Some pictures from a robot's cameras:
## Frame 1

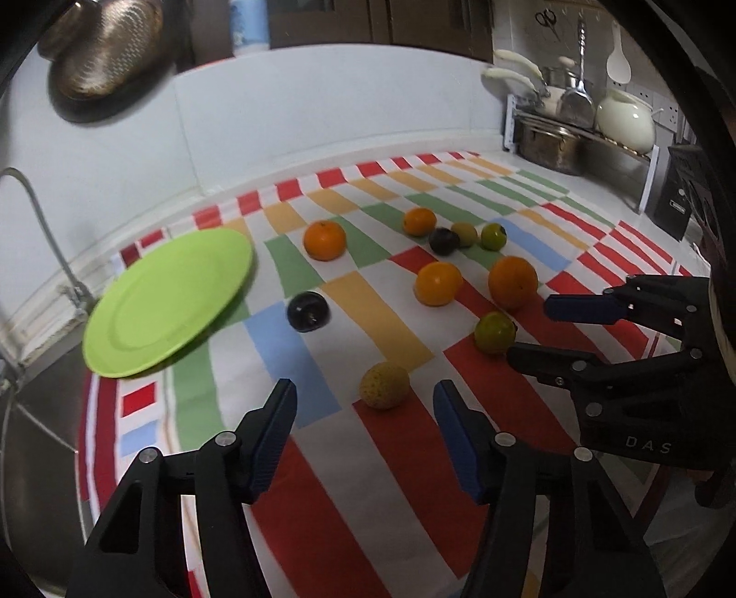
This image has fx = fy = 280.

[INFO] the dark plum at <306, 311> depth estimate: 189 millimetres
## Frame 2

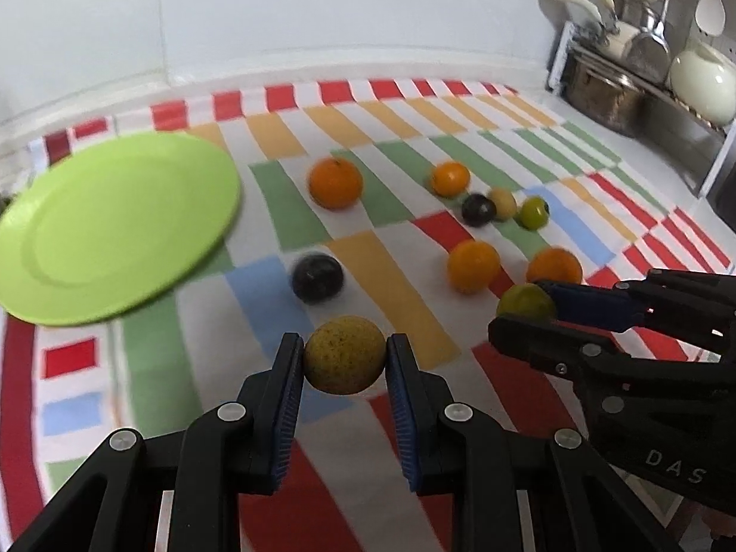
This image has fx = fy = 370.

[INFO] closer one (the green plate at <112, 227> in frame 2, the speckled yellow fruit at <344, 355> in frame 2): the speckled yellow fruit
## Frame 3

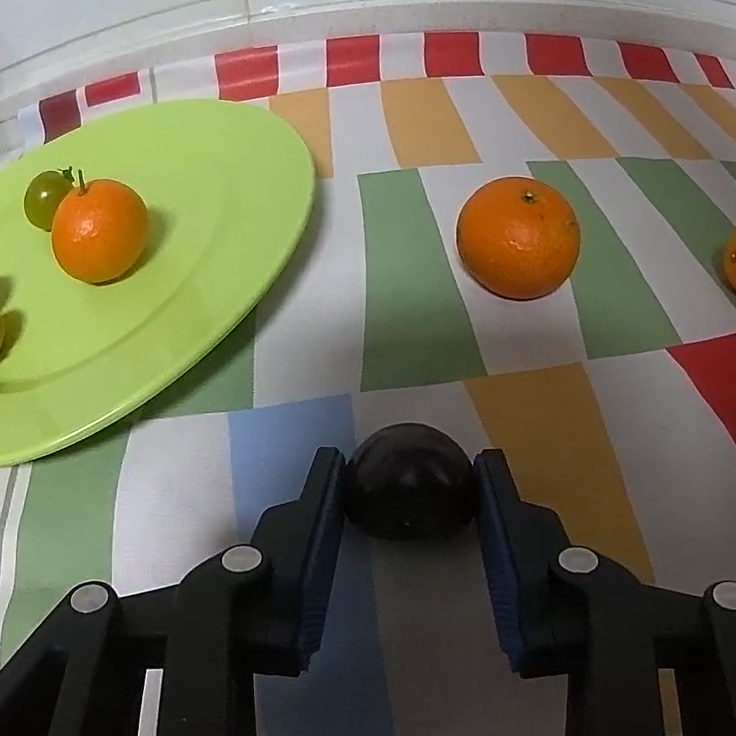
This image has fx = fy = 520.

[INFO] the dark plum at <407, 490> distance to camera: 103 millimetres
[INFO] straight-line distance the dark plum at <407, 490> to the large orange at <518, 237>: 85 millimetres
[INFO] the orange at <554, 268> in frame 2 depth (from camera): 203 millimetres
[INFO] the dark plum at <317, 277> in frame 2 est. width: 29 millimetres
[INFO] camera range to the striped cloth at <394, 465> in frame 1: 131 millimetres
